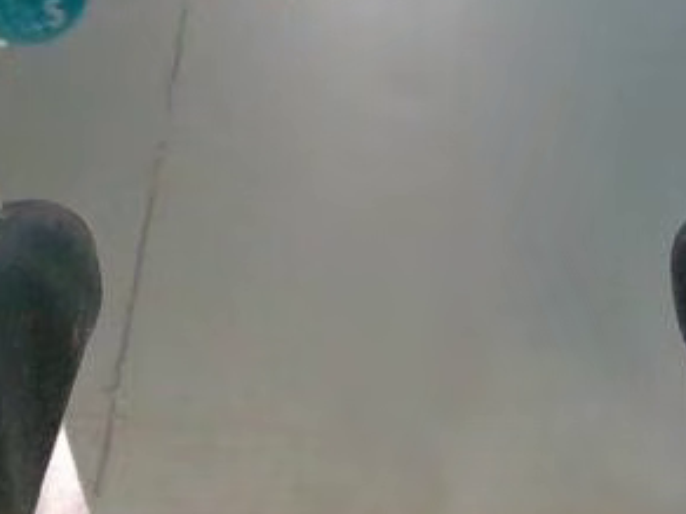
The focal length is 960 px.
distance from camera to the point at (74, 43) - 46.3 centimeters
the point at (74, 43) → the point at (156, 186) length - 8.6 centimeters
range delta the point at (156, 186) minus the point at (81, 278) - 40.5 centimeters
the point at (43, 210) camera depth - 9.4 centimeters
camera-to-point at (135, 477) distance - 67.5 centimeters
